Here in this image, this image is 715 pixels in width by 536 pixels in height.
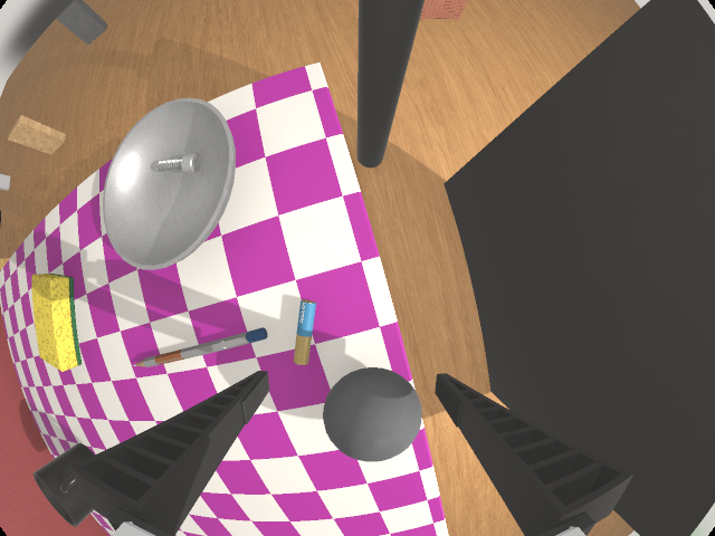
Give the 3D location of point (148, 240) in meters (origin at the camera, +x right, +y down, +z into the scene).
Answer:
(-0.163, -0.021, 0.170)

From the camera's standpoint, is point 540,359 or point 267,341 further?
point 540,359

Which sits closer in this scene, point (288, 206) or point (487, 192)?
point (288, 206)

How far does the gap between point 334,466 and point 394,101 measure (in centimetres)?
59.7

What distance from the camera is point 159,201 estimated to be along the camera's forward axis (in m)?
0.179

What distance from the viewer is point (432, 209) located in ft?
2.893

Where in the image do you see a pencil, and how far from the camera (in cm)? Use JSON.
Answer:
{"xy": [206, 347], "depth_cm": 17.7}

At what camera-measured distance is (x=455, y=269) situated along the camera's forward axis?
0.886 meters

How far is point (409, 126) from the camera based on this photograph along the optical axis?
876mm

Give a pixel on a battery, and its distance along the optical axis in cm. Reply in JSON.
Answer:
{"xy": [304, 332], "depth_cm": 17.5}

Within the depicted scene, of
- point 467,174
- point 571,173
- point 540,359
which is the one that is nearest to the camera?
point 571,173

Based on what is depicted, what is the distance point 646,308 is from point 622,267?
0.070 meters

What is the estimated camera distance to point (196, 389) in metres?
0.186

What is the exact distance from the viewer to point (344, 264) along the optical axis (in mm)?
185

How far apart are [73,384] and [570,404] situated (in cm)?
86.0

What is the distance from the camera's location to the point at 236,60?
2.841 feet

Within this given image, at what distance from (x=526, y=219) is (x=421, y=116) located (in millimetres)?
606

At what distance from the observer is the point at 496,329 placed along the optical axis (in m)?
0.763

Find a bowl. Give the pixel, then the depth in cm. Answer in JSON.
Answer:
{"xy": [169, 199], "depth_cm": 17.9}

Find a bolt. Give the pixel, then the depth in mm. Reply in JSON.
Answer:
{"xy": [181, 163], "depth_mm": 164}

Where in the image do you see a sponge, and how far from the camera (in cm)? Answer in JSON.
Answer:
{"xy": [58, 319], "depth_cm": 15.8}

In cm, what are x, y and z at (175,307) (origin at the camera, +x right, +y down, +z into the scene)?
(-14.5, 3.2, 18.5)

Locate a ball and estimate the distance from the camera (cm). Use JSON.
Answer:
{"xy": [372, 414], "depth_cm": 12.9}
